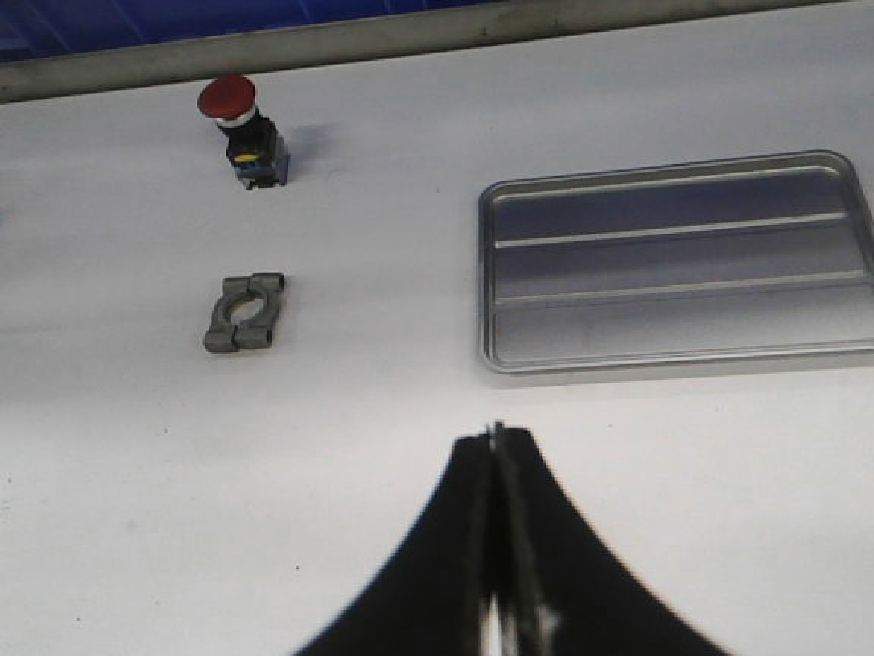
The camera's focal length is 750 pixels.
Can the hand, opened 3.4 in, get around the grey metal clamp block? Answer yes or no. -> yes
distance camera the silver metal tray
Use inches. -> 17.5 in
